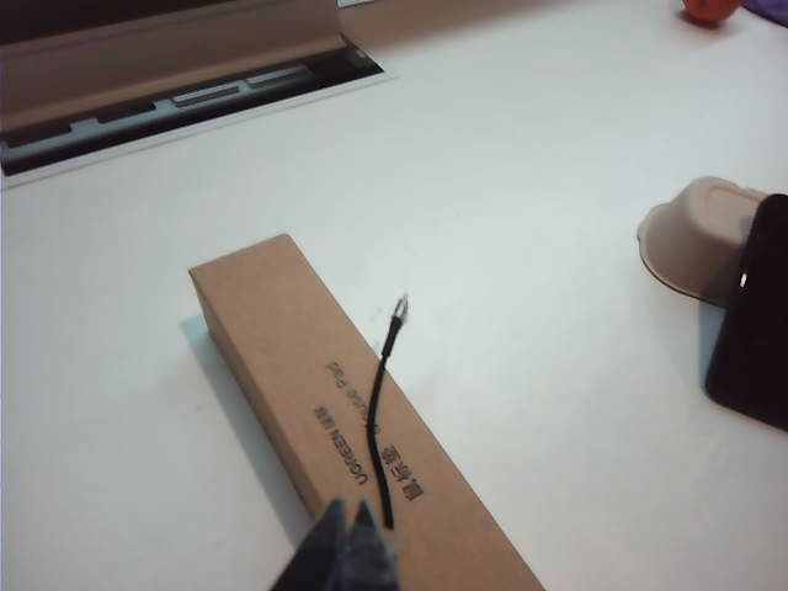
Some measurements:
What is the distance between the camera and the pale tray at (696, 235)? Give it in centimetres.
44.5 cm
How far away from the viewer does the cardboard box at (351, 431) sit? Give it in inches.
11.3 in
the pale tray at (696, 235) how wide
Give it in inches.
3.5 in
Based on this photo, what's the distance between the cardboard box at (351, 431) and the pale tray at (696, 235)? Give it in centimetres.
32.5 cm
